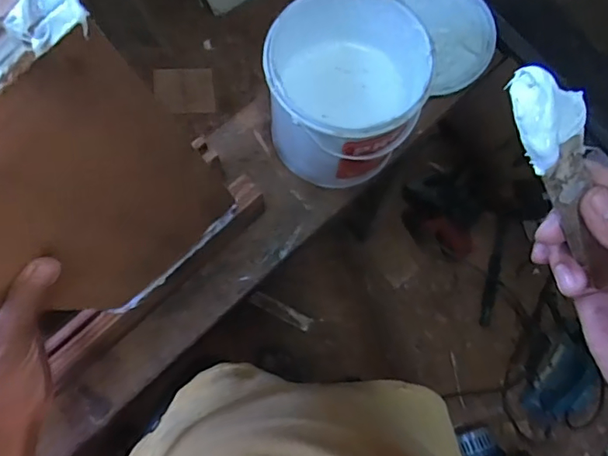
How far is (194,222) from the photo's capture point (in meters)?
0.523

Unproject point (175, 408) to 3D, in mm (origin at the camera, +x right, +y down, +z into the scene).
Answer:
(-142, 197, 570)

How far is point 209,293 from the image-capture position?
0.681m

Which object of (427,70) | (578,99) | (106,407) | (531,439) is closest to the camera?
(578,99)

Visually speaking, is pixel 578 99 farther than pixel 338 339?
No

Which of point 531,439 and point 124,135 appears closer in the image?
point 124,135

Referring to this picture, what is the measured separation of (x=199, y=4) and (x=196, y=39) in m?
0.095

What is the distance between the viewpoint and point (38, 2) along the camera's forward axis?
0.195 meters

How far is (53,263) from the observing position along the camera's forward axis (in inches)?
12.67

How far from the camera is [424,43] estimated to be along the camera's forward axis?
55.9 centimetres

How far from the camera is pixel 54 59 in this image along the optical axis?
0.198 metres

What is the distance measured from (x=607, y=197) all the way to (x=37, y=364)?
362 mm

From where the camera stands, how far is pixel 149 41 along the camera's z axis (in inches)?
53.00

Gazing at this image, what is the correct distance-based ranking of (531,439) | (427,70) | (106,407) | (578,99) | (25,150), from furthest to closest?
(531,439) → (106,407) → (427,70) → (578,99) → (25,150)

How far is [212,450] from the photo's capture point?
33.1 cm

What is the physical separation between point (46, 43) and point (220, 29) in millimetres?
1251

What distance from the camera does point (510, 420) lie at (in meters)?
1.291

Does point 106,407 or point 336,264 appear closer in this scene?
point 106,407

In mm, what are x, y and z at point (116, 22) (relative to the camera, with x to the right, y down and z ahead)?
(-494, -542, 1308)

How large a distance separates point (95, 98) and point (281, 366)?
4.061 feet

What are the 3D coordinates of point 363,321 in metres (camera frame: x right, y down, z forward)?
(0.155, 0.246, 1.389)

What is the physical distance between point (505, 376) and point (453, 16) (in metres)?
0.952

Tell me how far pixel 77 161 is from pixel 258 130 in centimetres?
46.8
